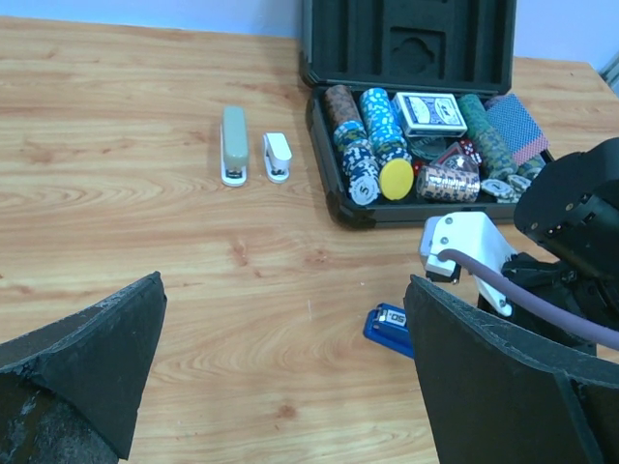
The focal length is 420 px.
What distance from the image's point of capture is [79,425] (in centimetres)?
8.4

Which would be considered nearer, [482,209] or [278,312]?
[278,312]

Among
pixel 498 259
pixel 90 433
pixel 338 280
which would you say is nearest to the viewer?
pixel 90 433

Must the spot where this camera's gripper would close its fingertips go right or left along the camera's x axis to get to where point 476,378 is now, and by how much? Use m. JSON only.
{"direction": "right", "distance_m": 0.047}

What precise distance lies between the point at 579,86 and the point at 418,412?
754 mm

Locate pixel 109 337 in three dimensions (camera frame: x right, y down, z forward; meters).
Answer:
(-0.049, 0.026, 0.099)

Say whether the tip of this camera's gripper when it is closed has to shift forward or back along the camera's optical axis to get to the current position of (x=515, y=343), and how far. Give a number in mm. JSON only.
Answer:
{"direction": "back", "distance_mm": 58}

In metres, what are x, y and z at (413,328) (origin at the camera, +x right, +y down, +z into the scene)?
(0.035, 0.032, 0.141)

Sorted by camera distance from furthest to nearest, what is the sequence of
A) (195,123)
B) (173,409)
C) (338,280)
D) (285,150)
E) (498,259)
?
(195,123) → (285,150) → (338,280) → (173,409) → (498,259)

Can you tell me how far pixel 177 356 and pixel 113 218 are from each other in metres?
0.17

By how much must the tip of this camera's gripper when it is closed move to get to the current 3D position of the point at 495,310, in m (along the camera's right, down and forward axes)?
(0.148, 0.040, 0.169)

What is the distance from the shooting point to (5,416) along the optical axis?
61 mm

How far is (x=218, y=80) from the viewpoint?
23.73 inches

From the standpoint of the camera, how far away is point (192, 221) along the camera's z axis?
0.46 meters

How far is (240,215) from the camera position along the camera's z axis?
48.0 cm

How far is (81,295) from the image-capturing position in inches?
15.23

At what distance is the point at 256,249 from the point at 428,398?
0.35 metres

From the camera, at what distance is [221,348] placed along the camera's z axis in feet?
1.28

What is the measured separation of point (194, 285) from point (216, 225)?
77 mm

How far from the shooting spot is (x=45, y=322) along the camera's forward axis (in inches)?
14.42

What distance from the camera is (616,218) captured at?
0.22 meters

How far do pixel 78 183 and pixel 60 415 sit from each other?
44.2 cm

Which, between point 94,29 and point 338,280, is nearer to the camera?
point 338,280

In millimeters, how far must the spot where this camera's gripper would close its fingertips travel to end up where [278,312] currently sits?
284

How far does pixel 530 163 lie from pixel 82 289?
567 mm

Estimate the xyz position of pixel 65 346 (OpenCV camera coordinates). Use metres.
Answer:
(-0.049, 0.023, 0.081)

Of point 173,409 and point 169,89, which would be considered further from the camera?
point 169,89
